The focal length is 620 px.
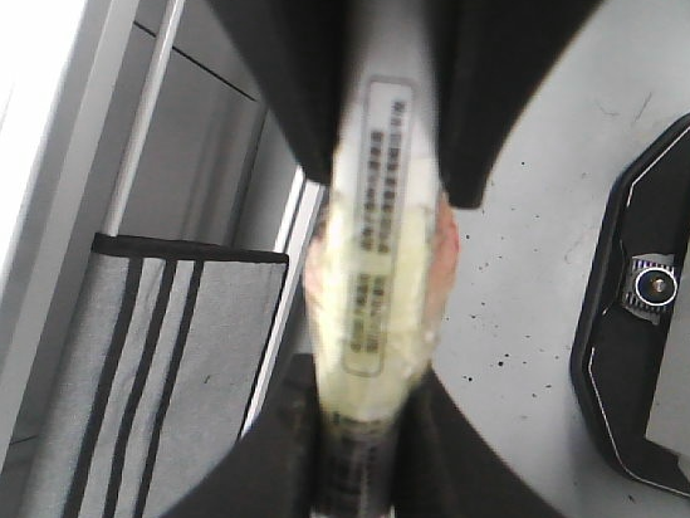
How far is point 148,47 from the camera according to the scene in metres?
0.36

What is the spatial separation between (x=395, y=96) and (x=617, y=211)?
0.88m

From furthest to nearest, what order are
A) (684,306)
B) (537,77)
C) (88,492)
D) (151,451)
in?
(684,306)
(151,451)
(88,492)
(537,77)

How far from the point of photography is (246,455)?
0.08 meters

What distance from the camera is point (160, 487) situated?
490mm

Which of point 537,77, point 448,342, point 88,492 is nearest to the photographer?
point 537,77

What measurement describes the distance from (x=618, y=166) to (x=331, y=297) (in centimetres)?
94.9

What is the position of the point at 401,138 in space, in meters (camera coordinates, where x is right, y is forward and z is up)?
(0.007, 0.073, 0.014)

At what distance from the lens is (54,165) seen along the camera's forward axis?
271 millimetres

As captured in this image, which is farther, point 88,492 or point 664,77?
point 664,77

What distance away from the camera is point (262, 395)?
25.19 inches

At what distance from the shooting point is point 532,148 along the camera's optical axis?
3.154ft

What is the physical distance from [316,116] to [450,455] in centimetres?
4.7

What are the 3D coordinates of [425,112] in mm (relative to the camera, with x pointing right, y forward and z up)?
(9, 72, 17)

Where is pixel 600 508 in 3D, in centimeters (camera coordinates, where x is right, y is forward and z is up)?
(37.2, 92.2, -36.3)

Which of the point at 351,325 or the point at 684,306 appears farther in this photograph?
the point at 684,306

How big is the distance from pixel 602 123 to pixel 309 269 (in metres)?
0.95

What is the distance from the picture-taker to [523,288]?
95.8cm

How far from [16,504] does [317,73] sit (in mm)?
371

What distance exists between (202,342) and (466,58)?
45.5cm

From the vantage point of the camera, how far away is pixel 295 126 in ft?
0.26

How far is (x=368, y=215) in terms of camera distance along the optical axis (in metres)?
0.08
